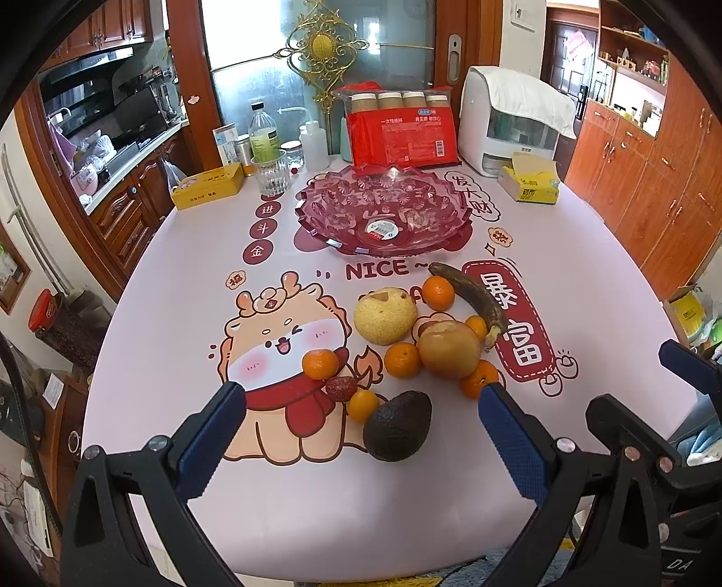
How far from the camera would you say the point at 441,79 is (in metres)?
0.547

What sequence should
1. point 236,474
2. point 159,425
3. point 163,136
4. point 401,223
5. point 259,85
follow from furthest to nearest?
point 163,136, point 259,85, point 401,223, point 159,425, point 236,474

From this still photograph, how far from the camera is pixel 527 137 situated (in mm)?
508

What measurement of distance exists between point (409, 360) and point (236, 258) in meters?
0.339

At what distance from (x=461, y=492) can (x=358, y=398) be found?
0.497 ft

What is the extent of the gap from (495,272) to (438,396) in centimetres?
23.0

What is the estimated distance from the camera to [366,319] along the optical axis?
301mm

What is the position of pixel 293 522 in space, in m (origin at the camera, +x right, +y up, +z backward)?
(-0.066, -0.216, -0.211)

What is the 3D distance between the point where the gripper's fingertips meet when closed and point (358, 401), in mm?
148

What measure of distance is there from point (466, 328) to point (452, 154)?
1.792 ft

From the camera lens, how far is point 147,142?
124.7 cm

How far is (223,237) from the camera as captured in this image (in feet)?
1.585

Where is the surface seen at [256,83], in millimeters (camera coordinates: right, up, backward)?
(-273, 595, -525)

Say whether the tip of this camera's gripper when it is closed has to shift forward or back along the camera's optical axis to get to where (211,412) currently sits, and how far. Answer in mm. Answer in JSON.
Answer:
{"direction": "back", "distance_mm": 47}

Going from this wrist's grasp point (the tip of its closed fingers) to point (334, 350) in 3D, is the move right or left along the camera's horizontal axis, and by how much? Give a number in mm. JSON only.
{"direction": "left", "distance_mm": 30}

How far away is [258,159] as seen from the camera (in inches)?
23.41

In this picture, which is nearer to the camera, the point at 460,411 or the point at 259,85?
the point at 460,411

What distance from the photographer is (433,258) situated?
0.426 meters

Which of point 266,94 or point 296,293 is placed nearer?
point 296,293

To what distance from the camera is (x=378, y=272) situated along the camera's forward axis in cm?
40.9

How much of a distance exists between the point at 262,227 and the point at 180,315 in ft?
0.741

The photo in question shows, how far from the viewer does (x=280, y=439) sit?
0.267 metres

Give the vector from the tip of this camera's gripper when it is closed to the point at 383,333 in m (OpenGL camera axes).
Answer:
(0.027, 0.005, -0.168)

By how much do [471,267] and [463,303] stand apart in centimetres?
7.9

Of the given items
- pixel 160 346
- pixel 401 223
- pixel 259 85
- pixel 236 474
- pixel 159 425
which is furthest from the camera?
pixel 259 85

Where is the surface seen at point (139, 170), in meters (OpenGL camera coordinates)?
(-1.310, 0.813, -1.113)

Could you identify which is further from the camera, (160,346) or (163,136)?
(163,136)
